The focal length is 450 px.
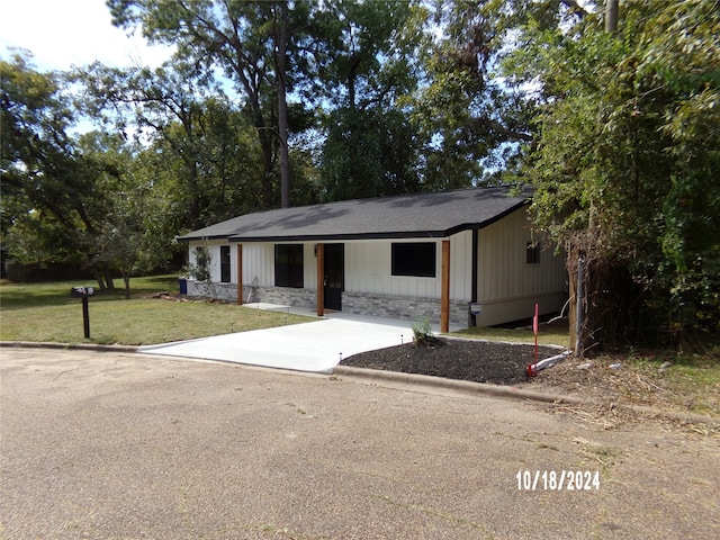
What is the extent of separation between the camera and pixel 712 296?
6.14 m

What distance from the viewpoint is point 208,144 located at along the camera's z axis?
92.1 ft

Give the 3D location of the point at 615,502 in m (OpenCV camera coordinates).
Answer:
(1.78, 1.62, 3.16)

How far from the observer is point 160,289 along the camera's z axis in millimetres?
23797

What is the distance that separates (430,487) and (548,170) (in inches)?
261

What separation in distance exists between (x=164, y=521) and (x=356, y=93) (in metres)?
29.7

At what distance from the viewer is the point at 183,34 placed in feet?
91.1

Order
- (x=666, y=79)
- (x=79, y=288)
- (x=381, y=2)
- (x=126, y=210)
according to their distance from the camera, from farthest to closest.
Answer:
(x=381, y=2), (x=126, y=210), (x=79, y=288), (x=666, y=79)

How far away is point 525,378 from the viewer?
6.10m

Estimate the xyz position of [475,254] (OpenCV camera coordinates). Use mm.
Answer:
(2713, -357, 10656)

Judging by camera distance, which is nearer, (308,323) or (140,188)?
(308,323)

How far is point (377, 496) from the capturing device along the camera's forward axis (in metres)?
3.25

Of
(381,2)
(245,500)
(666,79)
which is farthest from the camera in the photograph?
(381,2)

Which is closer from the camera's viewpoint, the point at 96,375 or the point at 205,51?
the point at 96,375

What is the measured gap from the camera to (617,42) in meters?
6.25

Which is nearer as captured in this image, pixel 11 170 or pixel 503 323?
pixel 503 323

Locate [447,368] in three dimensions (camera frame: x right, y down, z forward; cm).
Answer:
(127, 143, 659)

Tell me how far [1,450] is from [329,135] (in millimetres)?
24360

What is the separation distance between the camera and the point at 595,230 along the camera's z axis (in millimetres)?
7180

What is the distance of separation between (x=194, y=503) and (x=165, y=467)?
73 centimetres

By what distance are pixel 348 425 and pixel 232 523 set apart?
1881mm

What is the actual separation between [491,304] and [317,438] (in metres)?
7.79

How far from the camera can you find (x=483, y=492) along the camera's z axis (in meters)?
3.29
